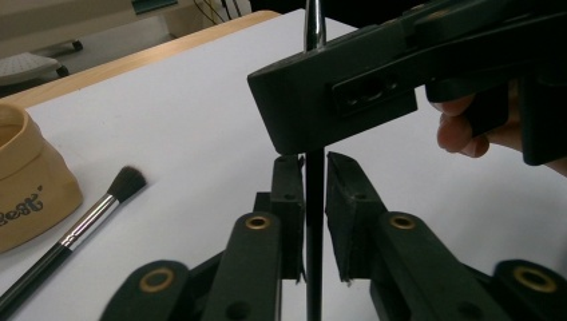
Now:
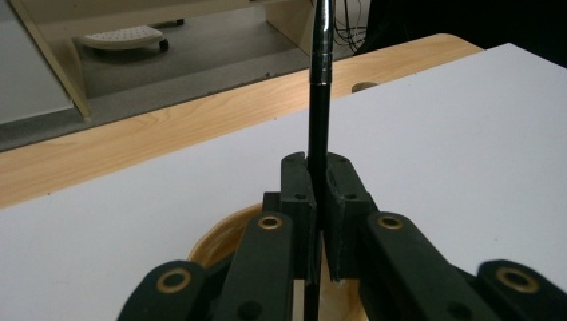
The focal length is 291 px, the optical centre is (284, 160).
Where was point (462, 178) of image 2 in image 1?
[218, 101]
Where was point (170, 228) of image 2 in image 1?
out of view
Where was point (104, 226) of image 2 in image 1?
out of view
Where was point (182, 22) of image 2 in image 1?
[80, 46]
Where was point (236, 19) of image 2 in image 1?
[138, 36]
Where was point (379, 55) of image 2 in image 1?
[200, 34]
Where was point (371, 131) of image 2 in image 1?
[160, 85]
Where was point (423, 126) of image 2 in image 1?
[204, 74]
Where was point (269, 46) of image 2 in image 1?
hidden
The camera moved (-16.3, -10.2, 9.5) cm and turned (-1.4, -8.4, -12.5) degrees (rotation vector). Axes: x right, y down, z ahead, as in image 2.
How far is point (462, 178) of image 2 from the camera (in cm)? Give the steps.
In image 1: (218, 101)
Lens distortion: small
Without the rotation = (218, 101) rotated by (1.4, 8.4, 12.5) degrees = (276, 87)
Disparity in x = 276 - 462 = -186 px
Pixels from centre = 276 - 284 = -8 px
Depth = (focal length * move right - pixels from centre * move ahead) / disparity = (291 * (-16.3) - (-8) * 9.5) / (-186) = (-4743.3 - (-76)) / (-186) = -4667.3 / (-186) = 25.1 cm
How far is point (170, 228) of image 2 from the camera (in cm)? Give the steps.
In image 1: out of view, so can't triangulate
Estimated depth: about 20.9 cm
